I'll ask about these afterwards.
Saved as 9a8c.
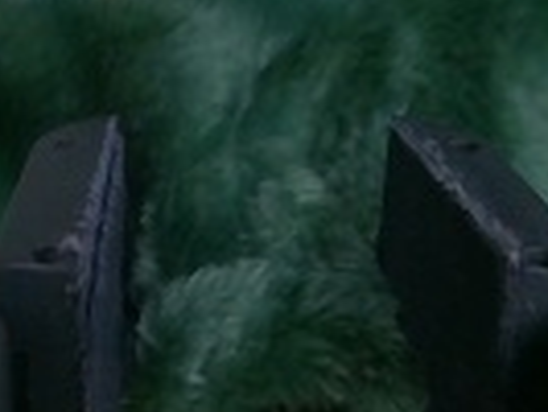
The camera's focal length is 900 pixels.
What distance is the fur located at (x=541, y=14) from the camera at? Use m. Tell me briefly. 0.116 m.
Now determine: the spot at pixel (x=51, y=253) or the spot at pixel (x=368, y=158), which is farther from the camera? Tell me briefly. That's the spot at pixel (x=368, y=158).
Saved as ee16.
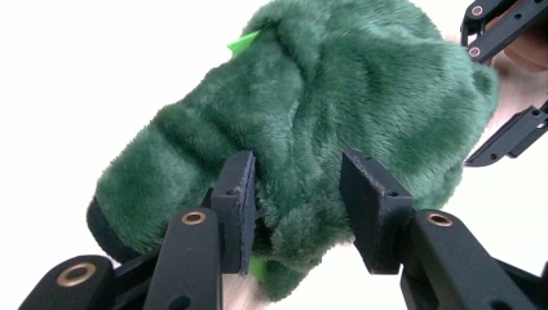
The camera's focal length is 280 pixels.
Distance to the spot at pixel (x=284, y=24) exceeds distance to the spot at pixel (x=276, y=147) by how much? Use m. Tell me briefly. 0.027 m.
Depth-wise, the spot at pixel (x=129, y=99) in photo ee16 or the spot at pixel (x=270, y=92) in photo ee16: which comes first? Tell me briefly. The closer one is the spot at pixel (x=270, y=92) in photo ee16.
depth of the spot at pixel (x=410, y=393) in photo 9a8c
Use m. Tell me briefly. 0.099 m, roughly.
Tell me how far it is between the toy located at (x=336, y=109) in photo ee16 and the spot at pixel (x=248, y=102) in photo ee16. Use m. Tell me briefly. I get 0.041 m.
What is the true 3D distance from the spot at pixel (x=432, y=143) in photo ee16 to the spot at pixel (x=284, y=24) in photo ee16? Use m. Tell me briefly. 0.091 m or so.
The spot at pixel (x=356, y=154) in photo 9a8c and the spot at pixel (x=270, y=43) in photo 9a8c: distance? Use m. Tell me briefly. 0.025 m
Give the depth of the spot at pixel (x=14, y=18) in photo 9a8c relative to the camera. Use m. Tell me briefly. Around 0.118 m.
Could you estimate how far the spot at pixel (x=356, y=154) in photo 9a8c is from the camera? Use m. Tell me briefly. It's roughly 0.109 m from the lens.
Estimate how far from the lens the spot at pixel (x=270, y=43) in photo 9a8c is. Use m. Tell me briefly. The camera is 0.125 m from the spot at pixel (x=270, y=43) in photo 9a8c.
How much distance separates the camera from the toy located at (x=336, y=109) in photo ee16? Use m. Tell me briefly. That's 0.130 m.
